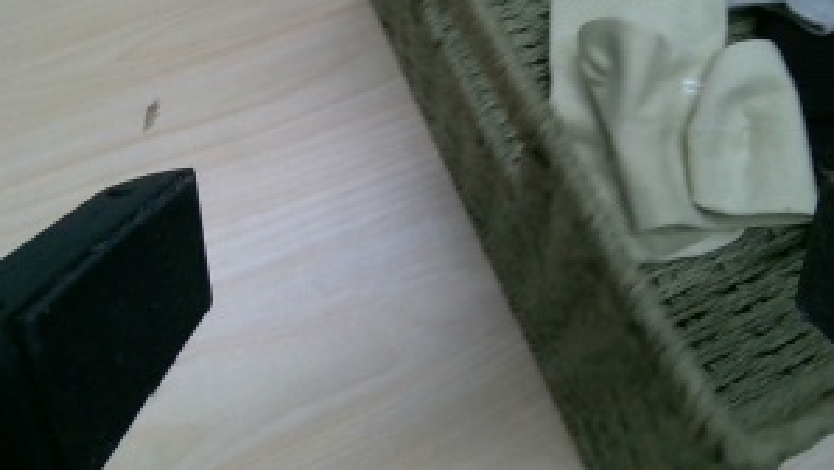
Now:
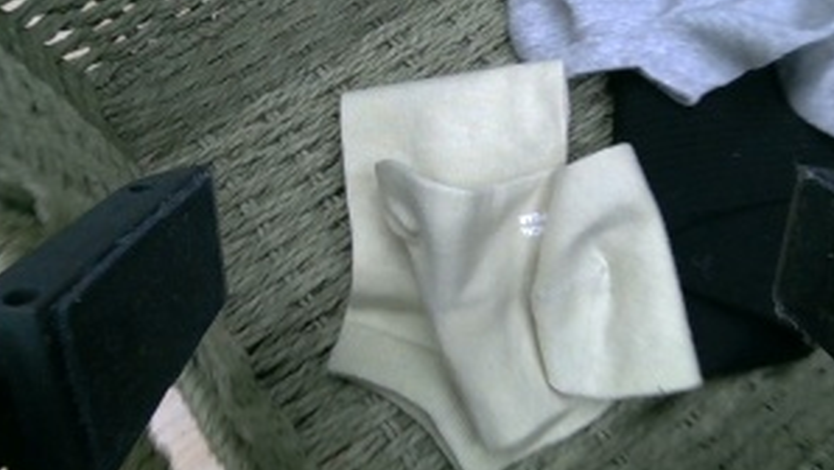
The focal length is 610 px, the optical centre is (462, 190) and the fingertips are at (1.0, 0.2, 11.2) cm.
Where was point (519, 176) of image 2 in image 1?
[686, 52]
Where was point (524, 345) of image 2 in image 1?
[677, 169]
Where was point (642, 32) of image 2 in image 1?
out of view
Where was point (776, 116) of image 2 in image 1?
out of view
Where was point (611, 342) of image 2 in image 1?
[747, 180]
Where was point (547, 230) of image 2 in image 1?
[704, 92]
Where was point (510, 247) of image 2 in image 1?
[676, 97]
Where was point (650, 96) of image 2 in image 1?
[790, 30]
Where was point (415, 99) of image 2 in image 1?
[610, 2]
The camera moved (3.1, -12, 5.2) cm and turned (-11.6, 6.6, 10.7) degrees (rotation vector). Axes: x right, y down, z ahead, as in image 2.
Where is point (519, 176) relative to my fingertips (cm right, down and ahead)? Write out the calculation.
Match in image 1: (686, 52)
Lens distortion: small
Corrected for the turn = (686, 52) rotated by (11.6, -6.6, -10.7) degrees = (581, -114)
Parallax in y = -114 - 176 = -290 px
Pixels from centre = -114 - 190 = -304 px
Depth = (focal length * move down - pixels from centre * move ahead) / parallax = (610 * (-12) - (-304) * 5.2) / (-290) = (-7320 - (-1580.8)) / (-290) = -5739.2 / (-290) = 19.8 cm
Right of the camera = (x - centre x) * depth / focal length = (519 - 462) * 19.8 / 610 = 1.9 cm
Down from the camera = (y - centre y) * depth / focal length = (176 - 190) * 19.8 / 610 = -0.5 cm
From the fingertips = (right, down, depth) - fingertips = (1.9, -0.5, 19.8) - (1.0, 0.2, 11.2) = (0.9, -0.7, 8.6) cm
Is that point where the fingertips would close? no
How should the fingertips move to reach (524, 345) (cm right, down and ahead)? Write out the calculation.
Match in image 1: (677, 169)
Lens distortion: small
Corrected for the turn = (677, 169) rotated by (11.6, -6.6, -10.7) degrees = (588, 12)
Parallax in y = 12 - 345 = -333 px
Pixels from centre = 12 - 190 = -178 px
Depth = (focal length * move down - pixels from centre * move ahead) / parallax = (610 * (-12) - (-178) * 5.2) / (-333) = (-7320 - (-925.6)) / (-333) = -6394.4 / (-333) = 19.2 cm
Right of the camera = (x - centre x) * depth / focal length = (524 - 462) * 19.2 / 610 = 2.0 cm
Down from the camera = (y - centre y) * depth / focal length = (345 - 190) * 19.2 / 610 = 4.9 cm
From the fingertips = (right, down, depth) - fingertips = (2.0, 4.9, 19.2) - (1.0, 0.2, 11.2) = (1.0, 4.7, 8.0) cm
Is that point where the fingertips would close? no
